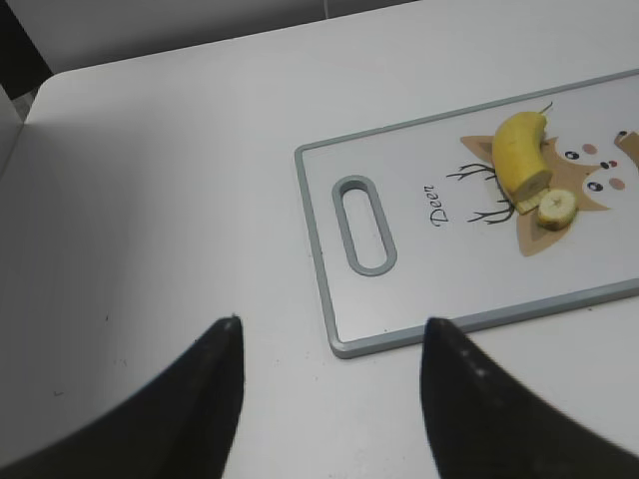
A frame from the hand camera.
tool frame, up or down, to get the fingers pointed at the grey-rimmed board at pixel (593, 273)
down
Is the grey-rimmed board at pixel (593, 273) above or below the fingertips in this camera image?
above
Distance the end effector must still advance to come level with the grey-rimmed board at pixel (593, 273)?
21.8 centimeters
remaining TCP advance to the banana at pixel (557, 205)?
26.1 centimeters
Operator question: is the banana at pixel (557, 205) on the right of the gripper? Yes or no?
yes
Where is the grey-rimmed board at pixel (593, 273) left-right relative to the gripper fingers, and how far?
right: 18.9 centimeters
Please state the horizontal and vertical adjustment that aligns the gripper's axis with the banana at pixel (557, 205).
right: 17.7 centimeters / down: 4.6 centimeters
